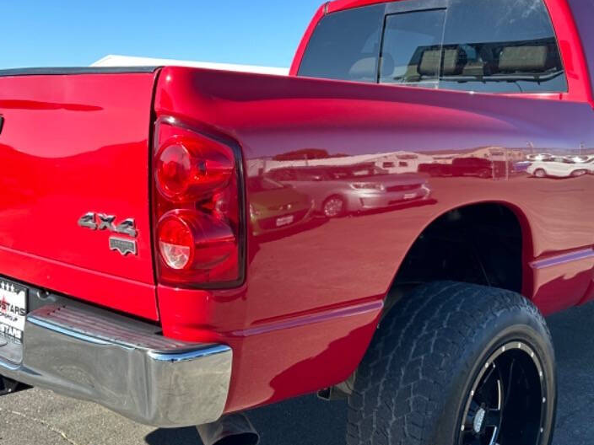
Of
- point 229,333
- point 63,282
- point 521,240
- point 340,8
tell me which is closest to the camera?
point 229,333

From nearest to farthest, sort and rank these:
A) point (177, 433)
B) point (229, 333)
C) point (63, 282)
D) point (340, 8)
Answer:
point (229, 333) → point (63, 282) → point (177, 433) → point (340, 8)

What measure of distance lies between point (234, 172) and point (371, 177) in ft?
1.46

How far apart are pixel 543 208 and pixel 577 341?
2.14m

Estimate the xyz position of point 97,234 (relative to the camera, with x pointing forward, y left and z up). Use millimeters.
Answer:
(2097, 545, -32)

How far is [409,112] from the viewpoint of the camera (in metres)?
2.27

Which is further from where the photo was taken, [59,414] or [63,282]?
[59,414]

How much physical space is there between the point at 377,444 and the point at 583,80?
70.5 inches

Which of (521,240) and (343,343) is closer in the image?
(343,343)

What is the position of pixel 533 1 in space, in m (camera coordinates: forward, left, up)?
(3.20, -1.03, 0.96)

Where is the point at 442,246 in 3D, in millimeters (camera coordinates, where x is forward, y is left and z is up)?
(3056, -597, -98)

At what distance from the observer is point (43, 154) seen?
7.35 feet

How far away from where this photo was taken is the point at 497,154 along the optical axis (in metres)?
2.54

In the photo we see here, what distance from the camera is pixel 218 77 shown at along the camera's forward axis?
73.4 inches

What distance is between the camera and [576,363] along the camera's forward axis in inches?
165

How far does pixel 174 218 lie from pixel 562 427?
2324 mm

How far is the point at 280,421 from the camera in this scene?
11.4 ft

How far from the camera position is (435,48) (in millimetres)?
3533

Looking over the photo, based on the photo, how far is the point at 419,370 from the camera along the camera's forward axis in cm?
220

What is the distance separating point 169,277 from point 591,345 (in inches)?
134

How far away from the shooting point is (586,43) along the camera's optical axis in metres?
3.12

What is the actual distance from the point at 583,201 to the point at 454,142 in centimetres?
88

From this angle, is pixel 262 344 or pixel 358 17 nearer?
pixel 262 344
